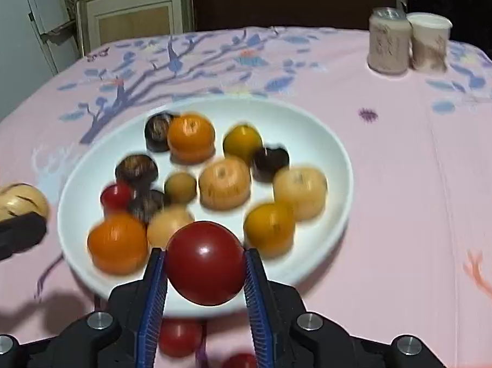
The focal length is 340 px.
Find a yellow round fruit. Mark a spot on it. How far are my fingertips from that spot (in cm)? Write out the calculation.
Where the fingertips would meet: pixel (209, 266), depth ≈ 12.9 cm
Yellow round fruit: pixel (268, 226), depth ≈ 22.2 cm
Forward = object depth - fingertip depth = 22.2 - 12.9 = 9.3 cm
Right of the fingertips ≈ 4.1 cm
Down from the fingertips ≈ -0.1 cm
Straight-line distance = √(forward² + right² + down²) = √(9.3² + 4.1² + (-0.1)²) = 10.2 cm
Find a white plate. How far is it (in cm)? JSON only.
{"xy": [307, 140], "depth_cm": 31.2}
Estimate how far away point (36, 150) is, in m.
0.427
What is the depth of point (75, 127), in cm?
45.7
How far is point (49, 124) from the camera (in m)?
0.479
